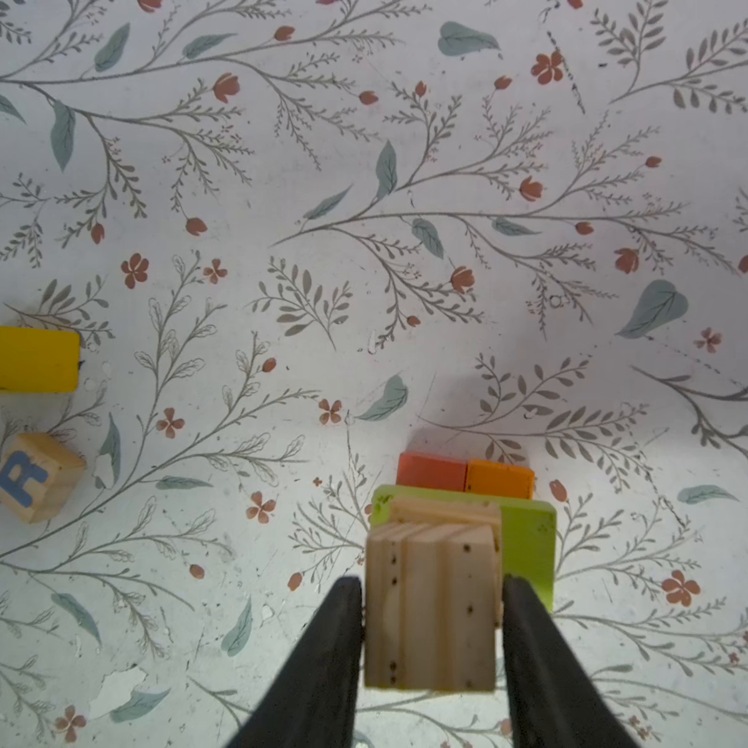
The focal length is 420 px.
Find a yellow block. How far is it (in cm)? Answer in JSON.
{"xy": [14, 359], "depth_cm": 20.5}
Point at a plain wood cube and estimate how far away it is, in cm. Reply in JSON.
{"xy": [39, 471], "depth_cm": 20.1}
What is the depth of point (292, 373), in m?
0.208
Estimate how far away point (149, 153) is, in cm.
22.9
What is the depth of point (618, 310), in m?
0.195
